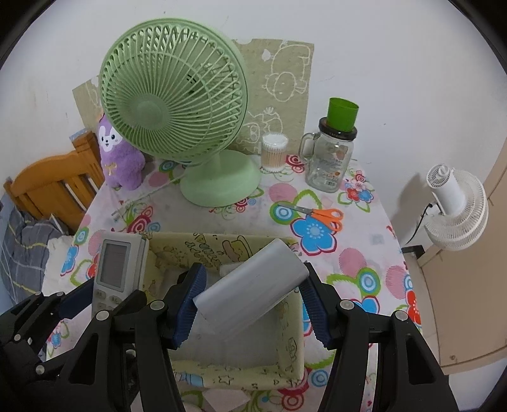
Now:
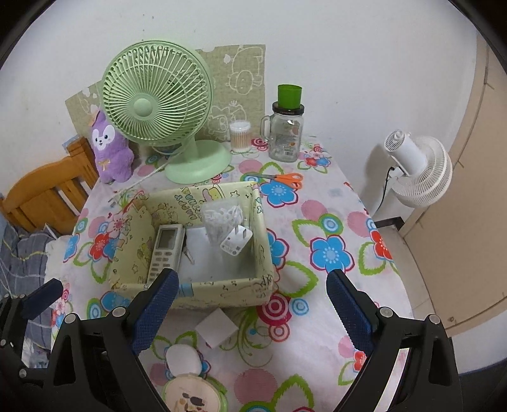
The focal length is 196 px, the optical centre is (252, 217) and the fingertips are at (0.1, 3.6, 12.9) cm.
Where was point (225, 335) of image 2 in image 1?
[234, 406]
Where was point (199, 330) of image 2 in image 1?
[207, 398]
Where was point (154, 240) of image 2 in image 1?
[158, 284]
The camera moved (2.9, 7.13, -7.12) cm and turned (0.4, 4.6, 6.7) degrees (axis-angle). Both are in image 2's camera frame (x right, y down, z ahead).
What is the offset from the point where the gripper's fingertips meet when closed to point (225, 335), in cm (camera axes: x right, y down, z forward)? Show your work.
Match in image 1: (234, 406)
Lens distortion: too large to triangulate
Estimated depth ≈ 21.5 cm
Right of the camera ≈ -3.4 cm
Down from the camera ≈ 15.1 cm
From the fingertips = (right, down, depth) − fingertips = (-3.4, 15.1, 21.5) − (0.1, 3.6, 12.9) = (-3.5, 11.5, 8.6) cm
Would the fingertips close on that exact spot? no
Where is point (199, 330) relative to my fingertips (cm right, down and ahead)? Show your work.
Match in image 1: (207, 398)
Lens distortion: too large to triangulate
Estimated depth ≈ 21.8 cm
Right of the camera ≈ -6.8 cm
Down from the camera ≈ 14.8 cm
From the fingertips = (right, down, depth) − fingertips = (-6.8, 14.8, 21.8) − (0.1, 3.6, 12.9) = (-6.9, 11.2, 8.9) cm
Would the fingertips close on that exact spot? no
